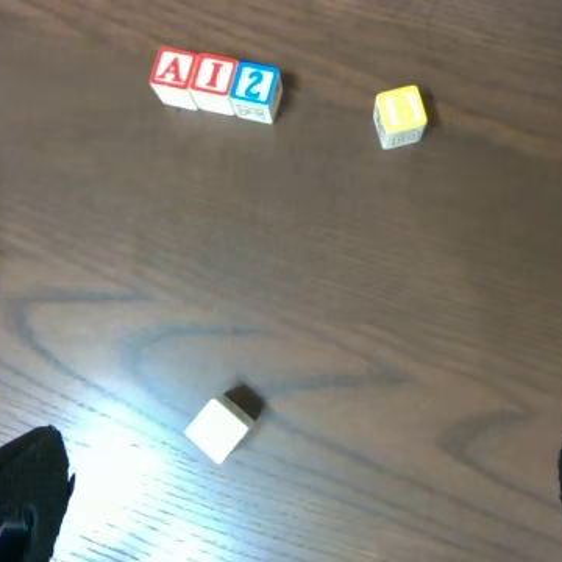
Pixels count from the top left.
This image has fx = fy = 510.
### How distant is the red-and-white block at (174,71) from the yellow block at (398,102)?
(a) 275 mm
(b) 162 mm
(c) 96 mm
b

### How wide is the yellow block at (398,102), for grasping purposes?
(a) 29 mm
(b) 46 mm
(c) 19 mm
a

